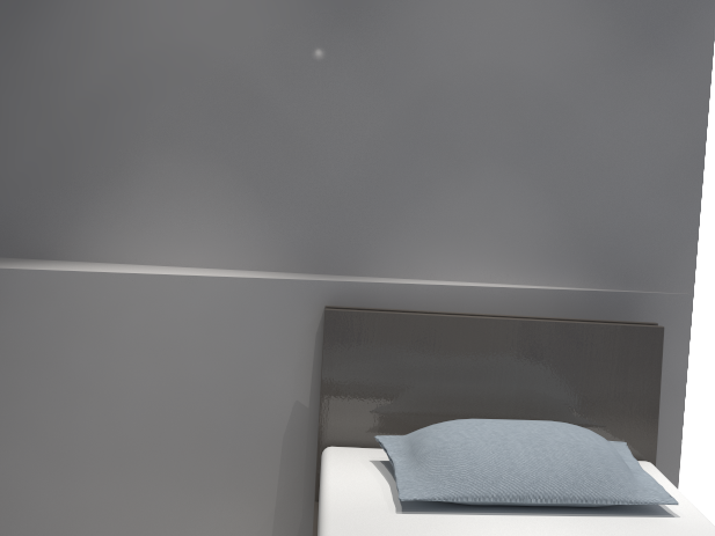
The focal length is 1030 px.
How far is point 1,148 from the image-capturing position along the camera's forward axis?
3.22 metres

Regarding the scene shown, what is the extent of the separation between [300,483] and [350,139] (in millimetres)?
1087

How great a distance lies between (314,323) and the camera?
3167 mm

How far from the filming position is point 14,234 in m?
3.25

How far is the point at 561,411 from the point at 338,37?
1.34m

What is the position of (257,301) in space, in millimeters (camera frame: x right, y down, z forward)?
(-303, 101, 3134)

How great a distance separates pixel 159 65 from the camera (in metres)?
3.20

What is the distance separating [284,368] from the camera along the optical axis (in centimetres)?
317

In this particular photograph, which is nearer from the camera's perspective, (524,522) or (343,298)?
(524,522)

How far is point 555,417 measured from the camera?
10.3 ft

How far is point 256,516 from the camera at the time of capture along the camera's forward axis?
3217 millimetres

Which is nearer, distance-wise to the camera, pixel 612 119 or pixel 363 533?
pixel 363 533

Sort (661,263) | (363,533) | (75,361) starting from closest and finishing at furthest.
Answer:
(363,533), (75,361), (661,263)

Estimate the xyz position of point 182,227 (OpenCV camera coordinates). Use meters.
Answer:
(-0.55, -0.13, 3.26)

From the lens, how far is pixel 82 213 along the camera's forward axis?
3.25 meters

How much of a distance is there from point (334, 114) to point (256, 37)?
0.34m

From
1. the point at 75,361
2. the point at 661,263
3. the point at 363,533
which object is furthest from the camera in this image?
the point at 661,263

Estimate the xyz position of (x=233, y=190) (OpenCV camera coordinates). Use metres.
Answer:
(-0.39, -0.25, 3.25)

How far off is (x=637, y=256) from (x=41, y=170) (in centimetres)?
192

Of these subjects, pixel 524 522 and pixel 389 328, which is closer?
pixel 524 522

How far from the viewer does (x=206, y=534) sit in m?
3.20

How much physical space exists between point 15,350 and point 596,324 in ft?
5.68

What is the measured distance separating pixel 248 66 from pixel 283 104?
0.53 ft
